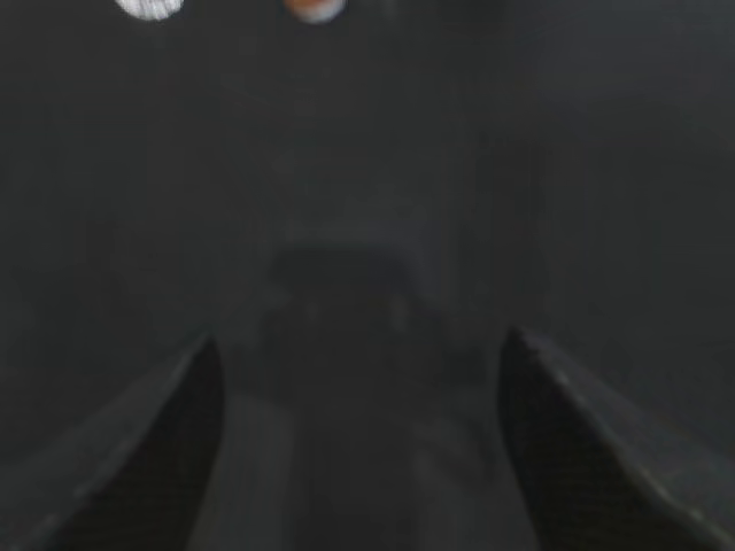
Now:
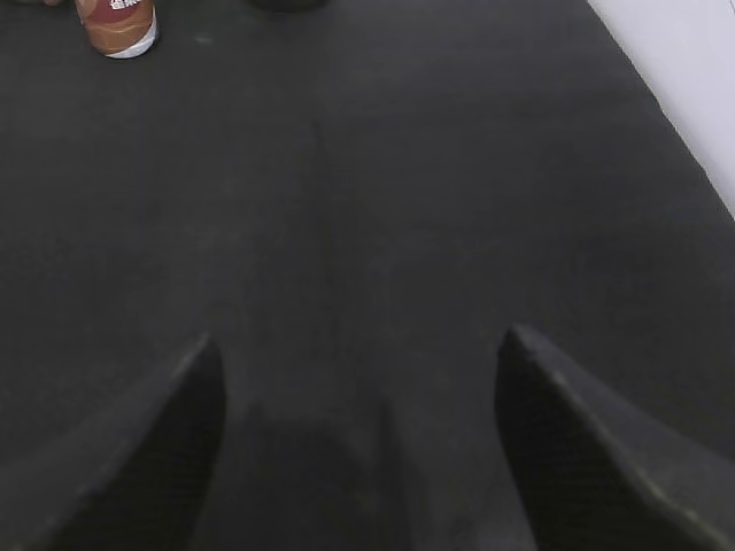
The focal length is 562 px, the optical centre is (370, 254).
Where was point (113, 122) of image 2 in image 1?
[287, 97]
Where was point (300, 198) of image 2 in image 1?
[452, 229]
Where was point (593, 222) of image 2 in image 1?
out of view
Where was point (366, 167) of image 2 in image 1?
[525, 206]
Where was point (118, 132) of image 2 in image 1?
[291, 111]
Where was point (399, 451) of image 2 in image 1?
[492, 521]
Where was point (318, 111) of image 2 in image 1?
[489, 124]
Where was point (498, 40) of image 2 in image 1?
[713, 63]
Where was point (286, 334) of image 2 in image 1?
[414, 378]
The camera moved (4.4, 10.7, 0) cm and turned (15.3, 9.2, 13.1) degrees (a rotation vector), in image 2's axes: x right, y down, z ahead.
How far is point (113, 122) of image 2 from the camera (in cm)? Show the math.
Same point in image 1: (287, 97)
Lens distortion: small
Without the rotation = (287, 97) rotated by (-15.3, -9.2, -13.1) degrees = (179, 280)
Shift in y = 280 - 122 = 158 px
Pixels from centre = 280 - 254 = 26 px
Depth = (focal length * move down - pixels from centre * move ahead) / shift = (562 * 10.7 - 26 * 0) / 158 = (6013.4 - 0) / 158 = 6013.4 / 158 = 38.1 cm
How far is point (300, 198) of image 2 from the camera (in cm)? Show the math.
Same point in image 1: (452, 229)
Lens distortion: small
Without the rotation = (452, 229) rotated by (-15.3, -9.2, -13.1) degrees = (372, 372)
Shift in y = 372 - 198 = 174 px
Pixels from centre = 372 - 254 = 118 px
Depth = (focal length * move down - pixels from centre * move ahead) / shift = (562 * 10.7 - 118 * 0) / 174 = (6013.4 - 0) / 174 = 6013.4 / 174 = 34.6 cm
